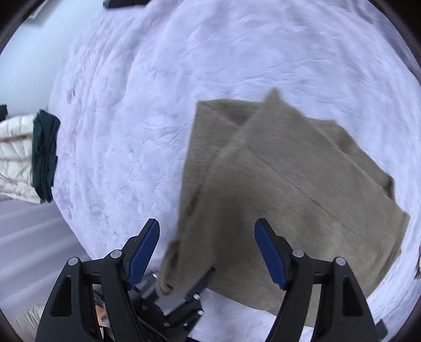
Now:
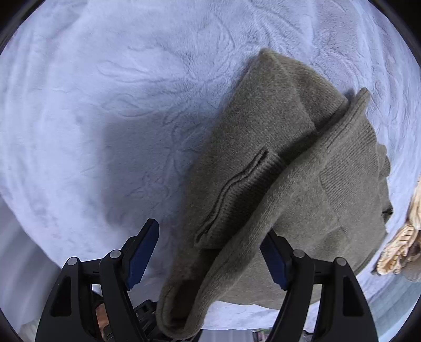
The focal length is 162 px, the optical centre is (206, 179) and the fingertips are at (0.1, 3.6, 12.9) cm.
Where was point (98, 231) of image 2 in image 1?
[136, 220]
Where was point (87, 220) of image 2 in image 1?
[130, 212]
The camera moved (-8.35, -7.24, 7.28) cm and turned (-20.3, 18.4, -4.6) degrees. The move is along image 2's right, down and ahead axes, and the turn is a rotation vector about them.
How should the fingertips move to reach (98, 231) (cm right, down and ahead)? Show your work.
Match in image 1: (136, 220)
Lens distortion: large, but it has little effect on this depth
Without the rotation = (136, 220) rotated by (20.3, -18.4, 4.6) degrees = (62, 154)
Shift in y = 154 - 231 = -77 px
Pixels from centre = 154 - 179 = -25 px
Depth = (focal length × move down - pixels from centre × move ahead) / shift = (162 × (-7.24) - (-25) × 7.28) / (-77) = (-1172.88 - (-182)) / (-77) = -990.88 / (-77) = 12.9 cm
Right of the camera ≈ -10.7 cm
Down from the camera ≈ 5.1 cm
From the fingertips = (right, down, depth) - fingertips = (-10.7, 5.1, 12.9) - (0.1, 3.6, 12.9) = (-10.8, 1.5, 0.0) cm
Is that point where the fingertips would close? no
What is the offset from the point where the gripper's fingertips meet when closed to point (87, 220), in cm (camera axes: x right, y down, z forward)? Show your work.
Match in image 1: (130, 212)
Lens distortion: too large to triangulate
Estimated depth ≈ 12.0 cm
Right of the camera ≈ -11.3 cm
Down from the camera ≈ 3.9 cm
From the fingertips = (right, down, depth) - fingertips = (-11.3, 3.9, 12.0) - (0.1, 3.6, 12.9) = (-11.4, 0.3, -0.9) cm
Is that point where the fingertips would close? no
